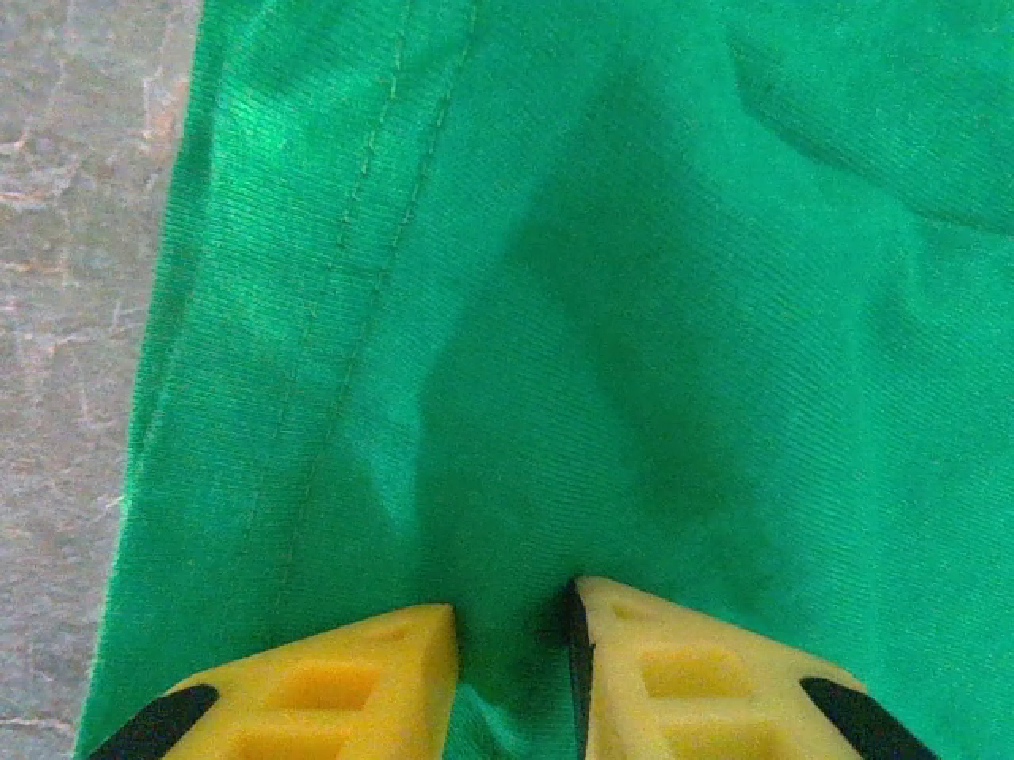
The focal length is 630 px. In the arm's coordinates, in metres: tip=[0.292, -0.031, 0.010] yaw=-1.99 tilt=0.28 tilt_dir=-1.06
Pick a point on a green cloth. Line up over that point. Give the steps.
Green cloth: at (544, 293)
Spot straight below the gripper: (507, 612)
Gap right in the image ≈ 0.005 m
Gap up in the image ≈ 0.047 m
Image right, in the arm's axes = (cos(yaw), sin(yaw)) = (cos(-1.99), sin(-1.99)) = (-0.407, -0.913)
Image up, in the arm's axes = (-sin(yaw), cos(yaw)) = (0.913, -0.407)
Move = gap right × image right + gap up × image up = 0.005 × (-0.407, -0.913) + 0.047 × (0.913, -0.407) = (0.041, -0.024) m
Target = tip + move = (0.292, -0.031) + (0.041, -0.024) = (0.333, -0.055) m
Length of the move = √(0.041² + (-0.024)²) = 0.048 m
Lined up before the move (within 0.02 m)? 0.048 ≥ 0.02, so no
